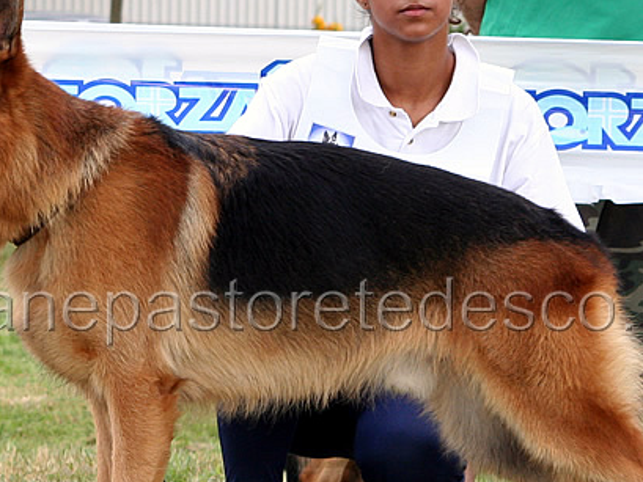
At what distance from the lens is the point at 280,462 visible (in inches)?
296

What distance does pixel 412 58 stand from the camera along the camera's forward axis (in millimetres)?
7474

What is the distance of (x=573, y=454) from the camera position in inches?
253

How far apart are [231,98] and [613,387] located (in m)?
4.22

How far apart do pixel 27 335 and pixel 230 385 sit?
0.57 m

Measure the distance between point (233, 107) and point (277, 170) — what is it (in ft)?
11.8

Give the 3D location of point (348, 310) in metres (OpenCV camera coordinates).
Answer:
(0.07, 0.19, 6.62)

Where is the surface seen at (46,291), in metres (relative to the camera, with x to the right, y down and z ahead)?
(-0.72, 0.13, 6.46)

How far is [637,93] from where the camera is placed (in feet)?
33.5

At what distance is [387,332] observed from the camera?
659cm

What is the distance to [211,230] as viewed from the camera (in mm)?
6632

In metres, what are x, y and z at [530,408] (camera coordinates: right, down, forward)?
(0.54, 0.43, 6.40)

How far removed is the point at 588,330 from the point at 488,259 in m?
0.33

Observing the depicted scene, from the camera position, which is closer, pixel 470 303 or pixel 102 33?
pixel 470 303

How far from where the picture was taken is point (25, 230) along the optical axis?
6.62 m

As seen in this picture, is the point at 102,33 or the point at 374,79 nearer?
the point at 374,79

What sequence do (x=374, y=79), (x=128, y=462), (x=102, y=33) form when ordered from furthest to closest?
(x=102, y=33) > (x=374, y=79) > (x=128, y=462)

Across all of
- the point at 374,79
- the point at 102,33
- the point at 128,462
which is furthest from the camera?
the point at 102,33

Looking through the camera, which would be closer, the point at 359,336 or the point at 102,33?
the point at 359,336

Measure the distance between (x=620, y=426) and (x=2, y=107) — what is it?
182cm

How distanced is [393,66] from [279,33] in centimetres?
295

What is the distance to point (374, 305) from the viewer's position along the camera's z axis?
660 centimetres

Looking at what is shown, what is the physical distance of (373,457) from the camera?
23.8ft
